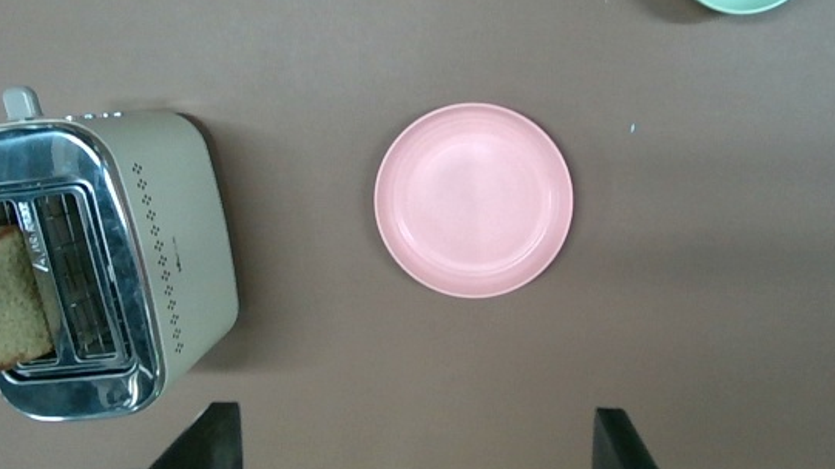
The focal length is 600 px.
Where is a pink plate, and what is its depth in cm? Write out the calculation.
Location: (473, 185)
Endpoints: (375, 200), (571, 200)
Apparent size = 571 − 375 = 196 px
Physical size ≈ 20.0 cm
Depth = focal length × physical size / apparent size = 600 × 20.0 / 196 = 61.2 cm
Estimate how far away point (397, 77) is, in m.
0.603
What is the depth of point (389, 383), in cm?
67.3
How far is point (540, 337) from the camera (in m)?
0.651
